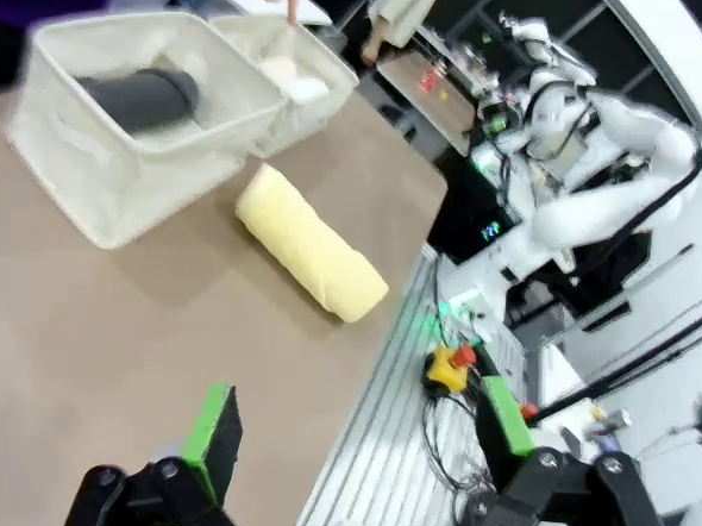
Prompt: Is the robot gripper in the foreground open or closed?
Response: open

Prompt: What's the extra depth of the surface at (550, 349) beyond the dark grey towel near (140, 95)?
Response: ~81.1 cm

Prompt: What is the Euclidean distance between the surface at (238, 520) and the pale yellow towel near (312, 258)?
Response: ~30.6 cm

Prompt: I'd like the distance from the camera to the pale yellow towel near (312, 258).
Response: ~51.8 cm

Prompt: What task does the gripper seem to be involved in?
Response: sorting rolled towels into bins

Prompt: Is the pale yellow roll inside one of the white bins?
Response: No, it is lying on the table outside the bins.

